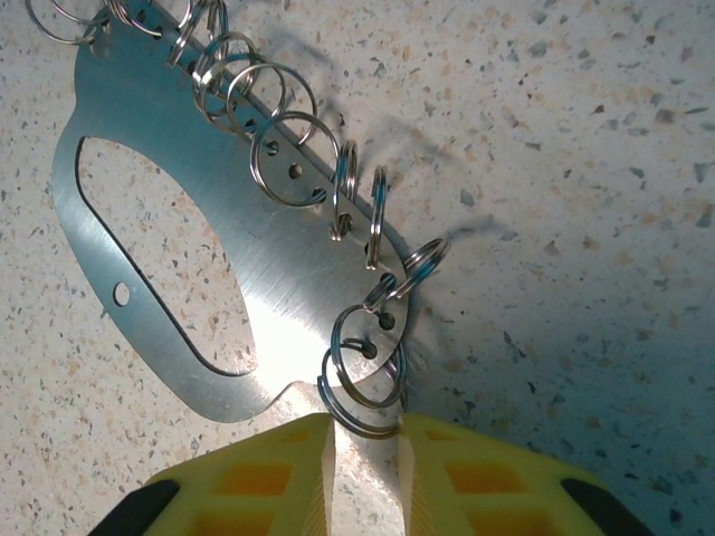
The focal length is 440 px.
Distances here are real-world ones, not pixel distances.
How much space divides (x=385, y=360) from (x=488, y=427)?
0.089 ft

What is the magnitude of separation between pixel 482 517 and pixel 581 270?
2.14 inches

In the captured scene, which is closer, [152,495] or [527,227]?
[152,495]

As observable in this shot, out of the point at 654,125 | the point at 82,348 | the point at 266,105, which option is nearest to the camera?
the point at 654,125

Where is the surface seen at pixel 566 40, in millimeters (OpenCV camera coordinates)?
(44, -49, 92)

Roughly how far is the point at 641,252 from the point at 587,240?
10 mm

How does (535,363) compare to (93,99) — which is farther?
(93,99)

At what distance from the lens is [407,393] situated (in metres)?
0.10

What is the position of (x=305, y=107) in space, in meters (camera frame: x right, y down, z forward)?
(-0.014, -0.044, 0.117)

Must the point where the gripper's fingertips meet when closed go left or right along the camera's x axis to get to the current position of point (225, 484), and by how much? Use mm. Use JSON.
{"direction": "left", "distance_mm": 22}

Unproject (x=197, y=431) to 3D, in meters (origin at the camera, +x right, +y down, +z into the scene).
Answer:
(-0.048, 0.047, 0.128)

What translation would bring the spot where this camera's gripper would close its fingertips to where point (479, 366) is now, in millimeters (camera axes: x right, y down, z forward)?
(25, -14, 4)

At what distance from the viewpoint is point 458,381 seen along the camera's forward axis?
99 mm

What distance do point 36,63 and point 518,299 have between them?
19.0 centimetres

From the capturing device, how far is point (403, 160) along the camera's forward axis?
105 mm

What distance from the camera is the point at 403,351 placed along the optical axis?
104 millimetres

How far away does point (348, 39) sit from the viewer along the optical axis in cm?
11.2

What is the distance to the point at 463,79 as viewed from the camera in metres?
0.10

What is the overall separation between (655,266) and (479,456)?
51 millimetres

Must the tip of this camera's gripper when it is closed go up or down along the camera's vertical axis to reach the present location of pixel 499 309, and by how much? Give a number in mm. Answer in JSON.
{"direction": "up", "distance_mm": 26}

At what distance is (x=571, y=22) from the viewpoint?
0.09 m

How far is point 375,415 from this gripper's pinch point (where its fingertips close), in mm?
14

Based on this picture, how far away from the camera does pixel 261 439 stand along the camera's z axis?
77 mm

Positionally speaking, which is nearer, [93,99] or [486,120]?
[486,120]

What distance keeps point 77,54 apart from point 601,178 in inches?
6.83

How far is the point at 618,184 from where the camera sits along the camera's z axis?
0.287ft

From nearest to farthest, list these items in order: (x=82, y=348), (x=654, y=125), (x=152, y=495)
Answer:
1. (x=152, y=495)
2. (x=654, y=125)
3. (x=82, y=348)
